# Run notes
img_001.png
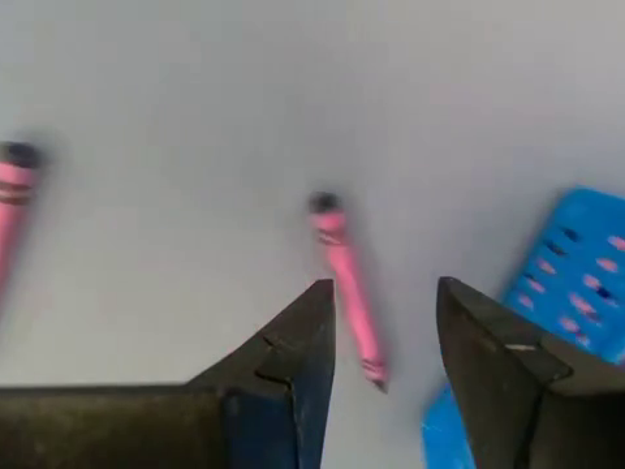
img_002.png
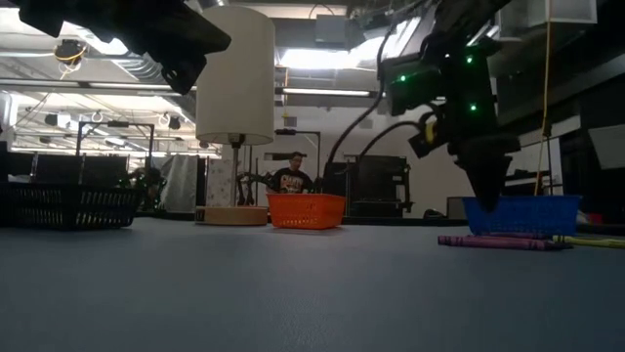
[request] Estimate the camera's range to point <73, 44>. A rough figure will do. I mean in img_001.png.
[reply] 0.11 m
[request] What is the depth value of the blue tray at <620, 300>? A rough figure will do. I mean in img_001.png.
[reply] 0.11 m
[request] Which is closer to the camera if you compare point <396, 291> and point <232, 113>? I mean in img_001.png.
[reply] Point <232, 113>
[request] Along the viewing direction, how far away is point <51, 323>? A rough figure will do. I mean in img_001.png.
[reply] 0.14 m
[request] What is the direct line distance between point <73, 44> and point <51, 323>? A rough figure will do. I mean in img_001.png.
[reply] 0.09 m
